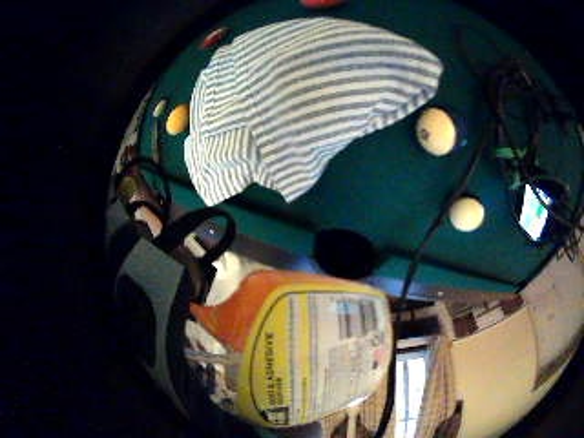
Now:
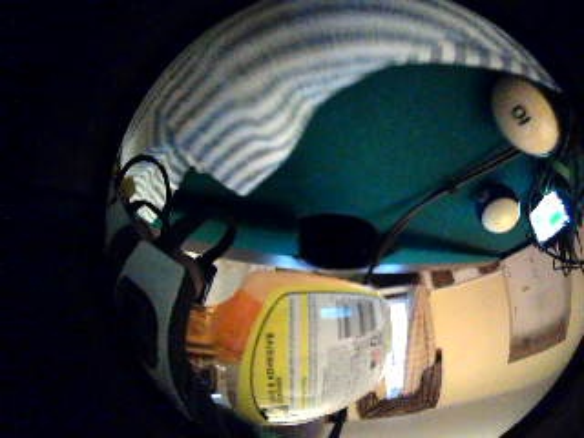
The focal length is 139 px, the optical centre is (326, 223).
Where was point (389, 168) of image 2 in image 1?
[373, 199]
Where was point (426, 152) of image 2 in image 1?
[394, 185]
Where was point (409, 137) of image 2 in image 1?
[381, 177]
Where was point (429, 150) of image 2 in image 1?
[396, 183]
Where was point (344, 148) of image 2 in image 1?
[344, 188]
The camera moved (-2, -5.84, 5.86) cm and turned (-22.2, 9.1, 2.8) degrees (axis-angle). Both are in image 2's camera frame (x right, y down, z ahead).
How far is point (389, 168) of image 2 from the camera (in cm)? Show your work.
Same point in image 1: (373, 199)
Lens distortion: too large to triangulate
Estimated depth ≈ 10.5 cm
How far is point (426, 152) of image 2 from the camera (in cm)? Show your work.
Same point in image 1: (394, 185)
Lens distortion: too large to triangulate
Estimated depth ≈ 8.7 cm
